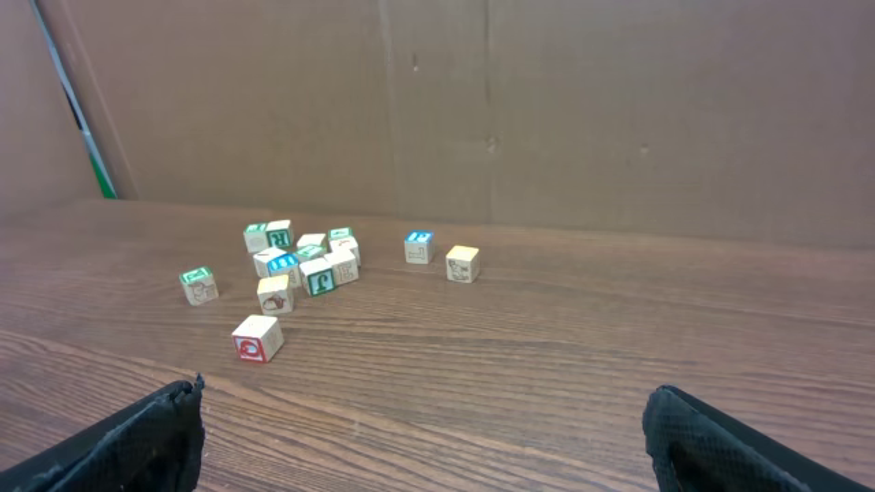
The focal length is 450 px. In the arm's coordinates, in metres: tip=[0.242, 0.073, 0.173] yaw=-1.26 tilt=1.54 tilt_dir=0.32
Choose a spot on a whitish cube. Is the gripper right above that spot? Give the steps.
Whitish cube: pixel (275, 289)
Going straight down, the gripper lands: below the picture
Gap right in the picture ≈ -0.179 m
Gap up in the picture ≈ 0.321 m
Picture right, in the arm's axes = (cos(yaw), sin(yaw)) = (cos(-1.26), sin(-1.26)) = (0.306, -0.952)
Picture up, in the arm's axes = (-sin(yaw), cos(yaw)) = (0.952, 0.306)
Move = gap right · picture right + gap up · picture up = -0.179 · (0.306, -0.952) + 0.321 · (0.952, 0.306) = (0.251, 0.269) m
Goal = tip + move = (0.242, 0.073) + (0.251, 0.269) = (0.493, 0.342) m
Length of the move = √(0.251² + 0.269²) = 0.368 m
Lined up (within 0.02 m)? 0.368 ≥ 0.02, so no
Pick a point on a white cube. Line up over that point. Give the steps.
White cube: pixel (462, 257)
Going straight down, the gripper lands: below the picture
Gap right in the picture ≈ 0.018 m
Gap up in the picture ≈ 0.366 m
Picture right, in the arm's axes = (cos(yaw), sin(yaw)) = (cos(-1.26), sin(-1.26)) = (0.306, -0.952)
Picture up, in the arm's axes = (-sin(yaw), cos(yaw)) = (0.952, 0.306)
Move = gap right · picture right + gap up · picture up = 0.018 · (0.306, -0.952) + 0.366 · (0.952, 0.306) = (0.354, 0.095) m
Goal = tip + move = (0.242, 0.073) + (0.354, 0.095) = (0.596, 0.168) m
Length of the move = √(0.354² + 0.095²) = 0.367 m
Lined up before moving (within 0.02 m)? 0.367 ≥ 0.02, so no
